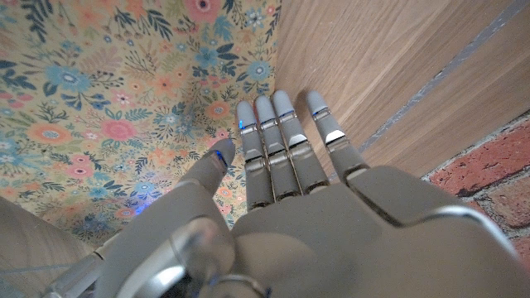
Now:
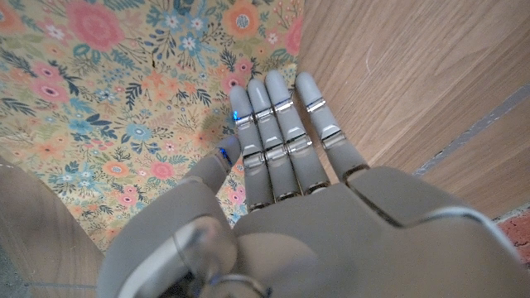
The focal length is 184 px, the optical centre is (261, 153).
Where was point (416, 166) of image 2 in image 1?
[409, 51]
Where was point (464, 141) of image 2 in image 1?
[463, 9]
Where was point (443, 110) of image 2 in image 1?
out of view
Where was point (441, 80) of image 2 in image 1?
out of view
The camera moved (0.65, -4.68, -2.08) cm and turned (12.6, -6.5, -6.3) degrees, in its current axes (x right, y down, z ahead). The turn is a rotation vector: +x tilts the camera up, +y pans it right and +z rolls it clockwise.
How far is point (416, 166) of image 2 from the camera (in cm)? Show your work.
Same point in image 1: (409, 51)
Lens distortion: small, but non-square pixels can throw off triangulation
Estimated depth ≈ 19.3 cm
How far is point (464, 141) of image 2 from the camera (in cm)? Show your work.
Same point in image 1: (463, 9)
Lens distortion: small, but non-square pixels can throw off triangulation
Estimated depth ≈ 17.7 cm
